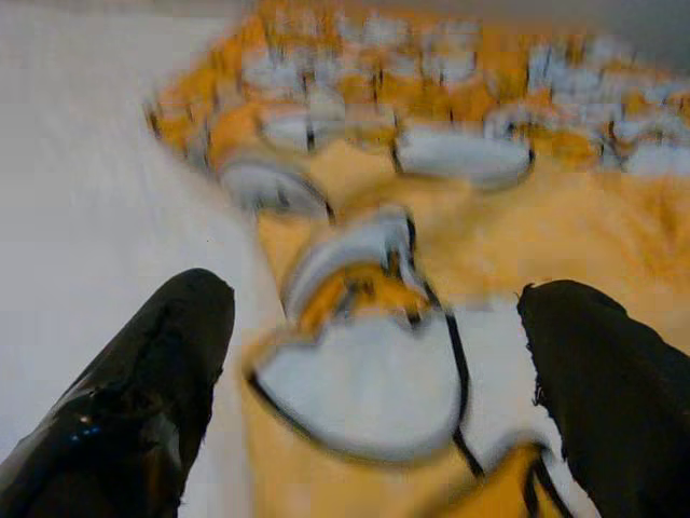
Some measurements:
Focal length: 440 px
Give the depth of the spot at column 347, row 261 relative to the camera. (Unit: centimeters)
29.4
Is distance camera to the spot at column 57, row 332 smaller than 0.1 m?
no
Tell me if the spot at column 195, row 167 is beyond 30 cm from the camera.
yes
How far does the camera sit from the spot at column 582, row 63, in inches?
32.0
